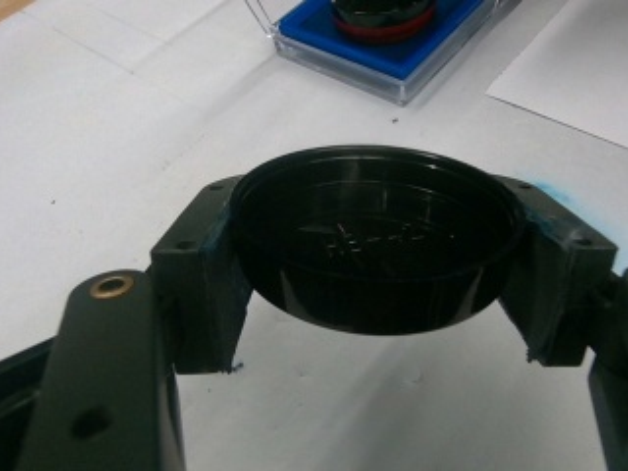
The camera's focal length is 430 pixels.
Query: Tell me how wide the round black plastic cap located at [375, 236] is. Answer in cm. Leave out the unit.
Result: 5.7
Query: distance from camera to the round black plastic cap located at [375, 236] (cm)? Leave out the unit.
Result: 10.5
